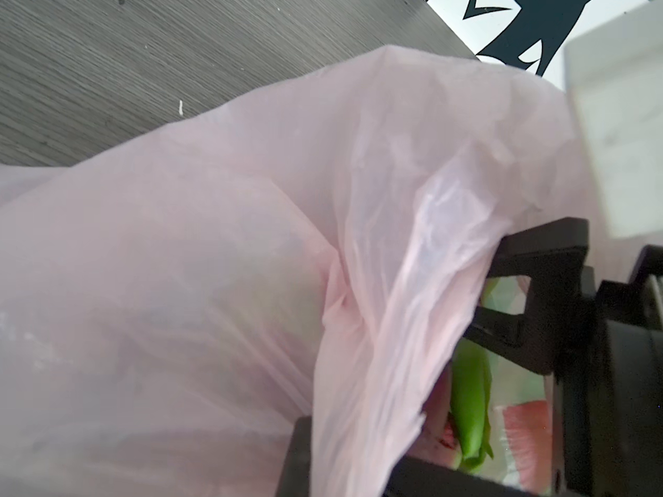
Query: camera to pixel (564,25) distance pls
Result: 547 mm
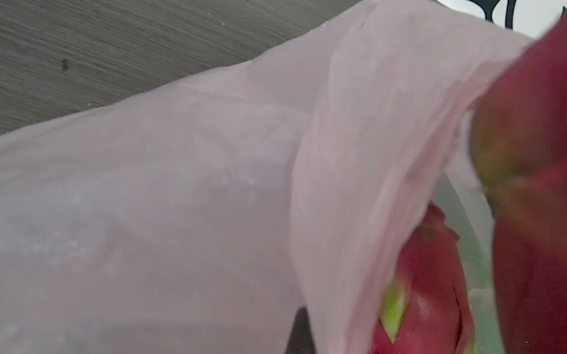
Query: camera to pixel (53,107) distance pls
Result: 254 mm
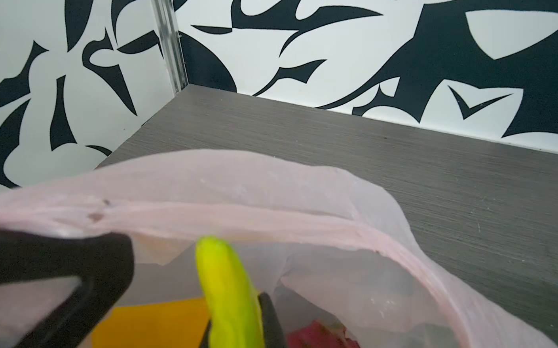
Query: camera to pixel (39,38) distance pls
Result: 339 mm
